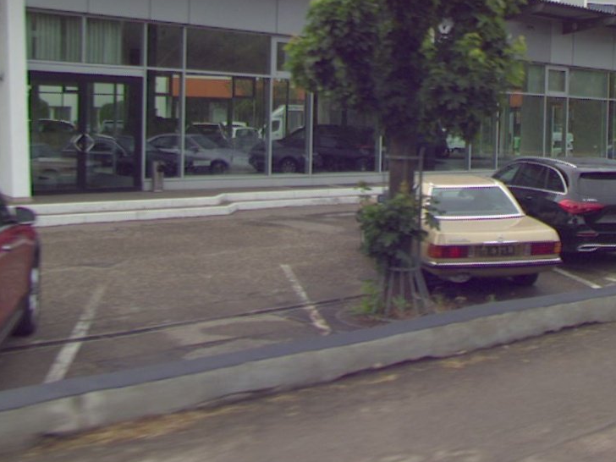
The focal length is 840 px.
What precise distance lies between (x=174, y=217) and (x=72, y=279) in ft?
19.2

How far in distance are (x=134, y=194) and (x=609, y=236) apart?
30.9ft

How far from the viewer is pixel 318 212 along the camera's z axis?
17352 mm

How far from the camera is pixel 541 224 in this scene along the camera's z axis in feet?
32.2

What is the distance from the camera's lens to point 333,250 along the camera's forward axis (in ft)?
42.5

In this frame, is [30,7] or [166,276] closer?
[166,276]

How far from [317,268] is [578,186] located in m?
3.75

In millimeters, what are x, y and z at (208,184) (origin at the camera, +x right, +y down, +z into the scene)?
(-2158, -984, 18569)

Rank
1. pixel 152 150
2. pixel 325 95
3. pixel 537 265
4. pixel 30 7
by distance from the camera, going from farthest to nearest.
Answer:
pixel 152 150 → pixel 30 7 → pixel 537 265 → pixel 325 95

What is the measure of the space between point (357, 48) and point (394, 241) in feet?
6.50

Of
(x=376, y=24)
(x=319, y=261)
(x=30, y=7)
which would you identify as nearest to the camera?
(x=376, y=24)

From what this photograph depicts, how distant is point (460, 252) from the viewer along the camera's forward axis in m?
9.67

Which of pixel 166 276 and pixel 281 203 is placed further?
pixel 281 203

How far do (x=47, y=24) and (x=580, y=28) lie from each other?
54.5ft

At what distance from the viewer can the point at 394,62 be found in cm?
854

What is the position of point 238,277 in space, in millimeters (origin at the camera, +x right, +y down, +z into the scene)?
(-866, 553, 10747)

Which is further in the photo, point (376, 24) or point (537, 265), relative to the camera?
point (537, 265)

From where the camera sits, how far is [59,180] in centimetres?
1947

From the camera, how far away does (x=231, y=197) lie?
1785 cm

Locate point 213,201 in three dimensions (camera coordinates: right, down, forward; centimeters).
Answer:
(-187, -57, 1698)

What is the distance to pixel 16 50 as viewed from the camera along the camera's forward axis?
15.1 m

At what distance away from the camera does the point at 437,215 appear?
1028 centimetres

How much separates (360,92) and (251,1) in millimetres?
11228
